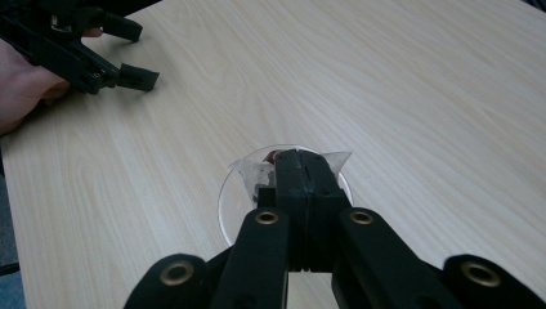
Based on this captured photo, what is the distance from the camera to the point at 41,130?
0.303m

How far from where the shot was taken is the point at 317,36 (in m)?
0.338

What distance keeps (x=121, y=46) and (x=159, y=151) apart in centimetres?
17.7

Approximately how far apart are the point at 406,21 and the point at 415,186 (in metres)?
0.217

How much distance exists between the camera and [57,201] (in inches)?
10.31

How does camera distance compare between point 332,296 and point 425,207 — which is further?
point 425,207

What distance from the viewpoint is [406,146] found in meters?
0.260

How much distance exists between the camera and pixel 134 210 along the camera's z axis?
25.1 centimetres

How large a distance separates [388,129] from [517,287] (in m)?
0.231

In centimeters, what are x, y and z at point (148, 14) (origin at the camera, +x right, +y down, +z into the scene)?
(-17.2, -19.4, 38.7)

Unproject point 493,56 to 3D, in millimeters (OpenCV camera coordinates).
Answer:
(242, -107, 303)

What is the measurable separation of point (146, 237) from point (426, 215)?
0.774 ft

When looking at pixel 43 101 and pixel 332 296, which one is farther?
pixel 43 101

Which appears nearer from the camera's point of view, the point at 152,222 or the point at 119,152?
the point at 152,222

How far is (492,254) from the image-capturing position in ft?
0.693

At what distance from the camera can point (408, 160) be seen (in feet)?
0.829

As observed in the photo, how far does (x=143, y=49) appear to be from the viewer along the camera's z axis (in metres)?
0.353

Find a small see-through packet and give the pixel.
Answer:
(253, 170)
